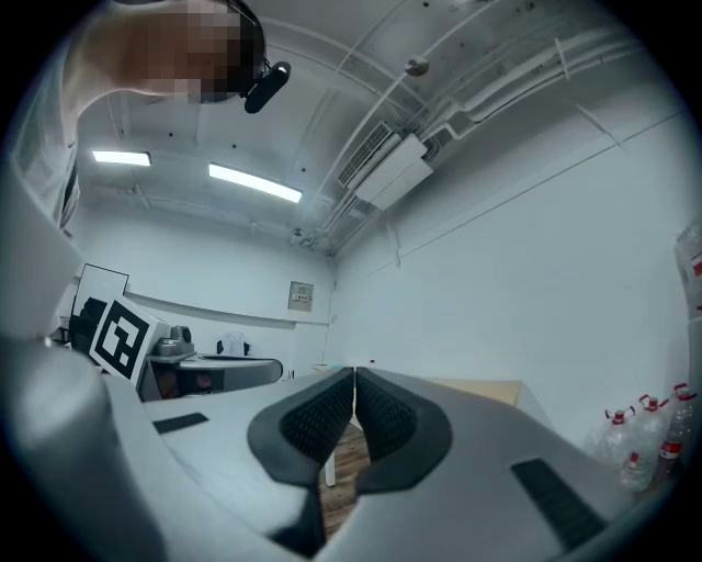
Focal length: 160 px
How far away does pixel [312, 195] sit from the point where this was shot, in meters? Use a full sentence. Pixel [312, 195] is at a depth of 2.605 m.
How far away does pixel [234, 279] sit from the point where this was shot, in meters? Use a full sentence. Pixel [234, 279] is at a depth of 2.597 m.
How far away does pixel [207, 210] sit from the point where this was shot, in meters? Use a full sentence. Pixel [207, 210] is at a depth of 2.291 m.
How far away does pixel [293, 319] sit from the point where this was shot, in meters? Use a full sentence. Pixel [293, 319] is at a depth of 2.987 m.
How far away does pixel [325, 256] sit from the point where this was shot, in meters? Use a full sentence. Pixel [325, 256] is at a depth of 3.700 m.
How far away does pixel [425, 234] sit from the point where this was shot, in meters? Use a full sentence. Pixel [425, 234] is at a depth of 1.807 m.
